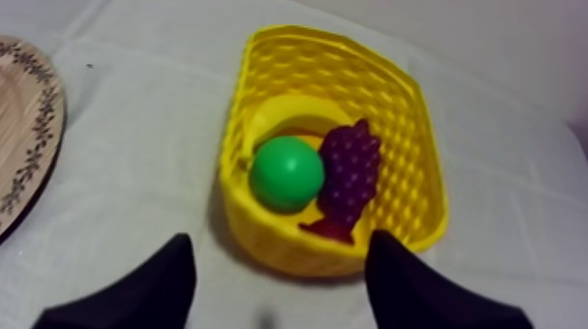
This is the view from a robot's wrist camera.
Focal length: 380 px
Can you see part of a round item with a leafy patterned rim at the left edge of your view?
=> Yes, part of one is visible at the left edge.
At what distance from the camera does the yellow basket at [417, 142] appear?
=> 342 millimetres.
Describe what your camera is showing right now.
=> Two dark gripper fingers reach toward a yellow basket holding a round green object, a purple bunch of toy grapes, a curved yellow item and something red, on a white surface with part of a patterned round plate or board at the left.
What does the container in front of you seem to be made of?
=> It seems to be made of plastic.
